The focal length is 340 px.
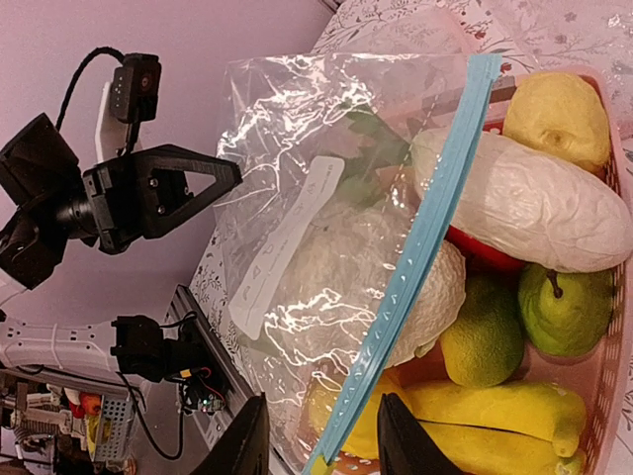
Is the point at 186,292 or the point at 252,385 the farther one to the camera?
the point at 186,292

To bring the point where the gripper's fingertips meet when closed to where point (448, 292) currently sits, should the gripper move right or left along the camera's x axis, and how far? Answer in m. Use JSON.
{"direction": "right", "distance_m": 0.067}

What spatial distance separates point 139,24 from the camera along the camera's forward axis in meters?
0.47

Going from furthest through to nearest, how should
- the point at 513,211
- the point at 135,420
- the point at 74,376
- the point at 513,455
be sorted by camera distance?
the point at 135,420, the point at 74,376, the point at 513,455, the point at 513,211

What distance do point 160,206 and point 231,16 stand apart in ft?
1.78

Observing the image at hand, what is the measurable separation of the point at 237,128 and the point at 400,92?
112mm

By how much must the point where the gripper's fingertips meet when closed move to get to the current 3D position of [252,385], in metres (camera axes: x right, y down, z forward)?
(-0.087, 0.143, 0.312)

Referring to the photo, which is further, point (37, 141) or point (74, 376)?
point (74, 376)

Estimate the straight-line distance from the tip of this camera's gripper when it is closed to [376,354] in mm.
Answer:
46

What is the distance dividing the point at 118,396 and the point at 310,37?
949 millimetres

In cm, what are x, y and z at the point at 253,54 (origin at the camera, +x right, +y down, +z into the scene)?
(-13.4, -37.5, 62.4)

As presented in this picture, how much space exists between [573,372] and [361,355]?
16.7 centimetres

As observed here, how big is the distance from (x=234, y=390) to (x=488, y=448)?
35.3cm

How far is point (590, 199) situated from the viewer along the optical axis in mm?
110

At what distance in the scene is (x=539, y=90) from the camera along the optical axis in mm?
141

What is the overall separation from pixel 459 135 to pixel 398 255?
72mm

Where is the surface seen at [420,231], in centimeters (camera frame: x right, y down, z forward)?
(4.1, -0.2, 13.2)

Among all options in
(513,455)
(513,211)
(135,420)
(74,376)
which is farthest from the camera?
(135,420)

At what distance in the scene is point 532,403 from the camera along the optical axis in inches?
6.13

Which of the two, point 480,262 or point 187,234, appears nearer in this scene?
point 480,262

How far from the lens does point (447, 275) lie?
0.559ft

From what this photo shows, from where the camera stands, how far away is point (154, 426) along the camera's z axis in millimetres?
577

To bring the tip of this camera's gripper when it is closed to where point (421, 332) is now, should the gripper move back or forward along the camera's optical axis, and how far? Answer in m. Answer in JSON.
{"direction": "forward", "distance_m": 0.080}

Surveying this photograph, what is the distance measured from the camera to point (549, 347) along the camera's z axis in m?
0.16

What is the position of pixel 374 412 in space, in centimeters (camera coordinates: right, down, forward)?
(3.5, 10.9, 18.7)

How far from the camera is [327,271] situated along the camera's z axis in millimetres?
177

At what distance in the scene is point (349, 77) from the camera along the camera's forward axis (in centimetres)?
19.0
